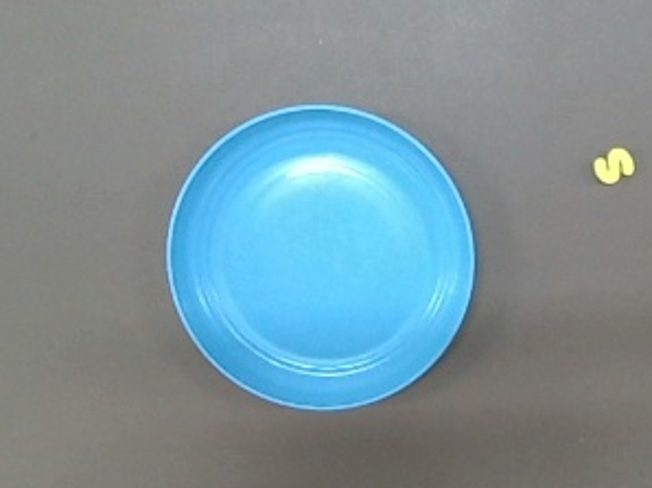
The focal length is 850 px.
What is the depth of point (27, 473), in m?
0.595
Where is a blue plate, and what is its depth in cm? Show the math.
Location: (320, 237)
Opposite edges: (167, 257), (473, 257)
Size in the image = 473 - 167 = 306 px
Actual size: about 19.8 cm
Distance = focal length * actual size / size in the image = 850 * 19.8 / 306 = 55.0 cm
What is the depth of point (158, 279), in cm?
57.3
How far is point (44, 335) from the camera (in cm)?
58.0
